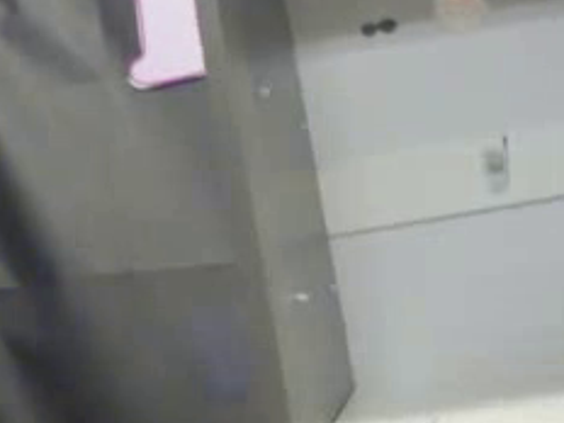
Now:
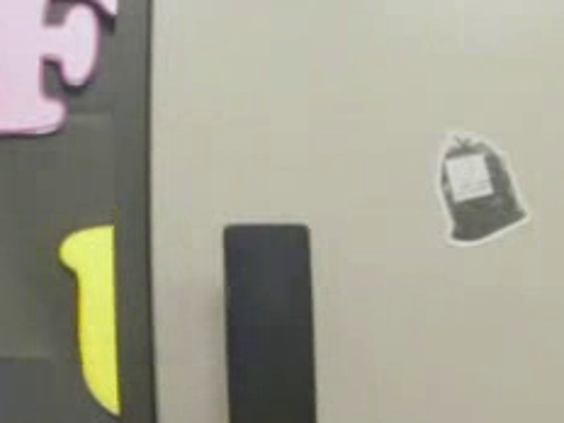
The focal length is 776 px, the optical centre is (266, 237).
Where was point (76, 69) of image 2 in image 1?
hidden
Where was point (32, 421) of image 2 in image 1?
[235, 317]
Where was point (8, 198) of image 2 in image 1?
[189, 133]
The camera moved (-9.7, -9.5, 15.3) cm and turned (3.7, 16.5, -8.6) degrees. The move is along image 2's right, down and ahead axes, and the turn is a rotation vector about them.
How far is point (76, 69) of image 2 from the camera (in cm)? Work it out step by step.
In image 1: hidden, so can't triangulate
Depth ≈ 122.4 cm
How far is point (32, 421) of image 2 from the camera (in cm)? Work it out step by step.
In image 1: (235, 317)
Lens distortion: too large to triangulate
Depth ≈ 102.3 cm
